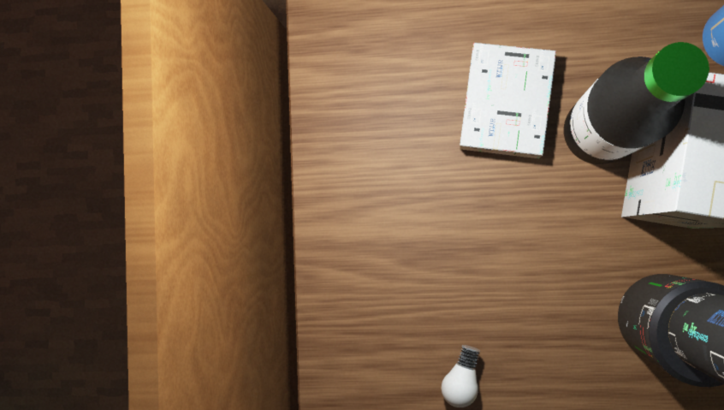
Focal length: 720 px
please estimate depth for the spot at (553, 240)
Estimated at 626 mm.
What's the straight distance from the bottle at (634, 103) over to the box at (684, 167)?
Around 59 mm, point to point.
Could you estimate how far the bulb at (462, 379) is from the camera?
The bulb at (462, 379) sits about 604 mm away.
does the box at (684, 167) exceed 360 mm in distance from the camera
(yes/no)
yes
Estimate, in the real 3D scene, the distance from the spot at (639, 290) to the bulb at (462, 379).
~161 mm
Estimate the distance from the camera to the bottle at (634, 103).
Roughly 447 mm.
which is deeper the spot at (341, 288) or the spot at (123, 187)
The farther one is the spot at (123, 187).
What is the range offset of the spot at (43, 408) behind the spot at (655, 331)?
That's about 904 mm.
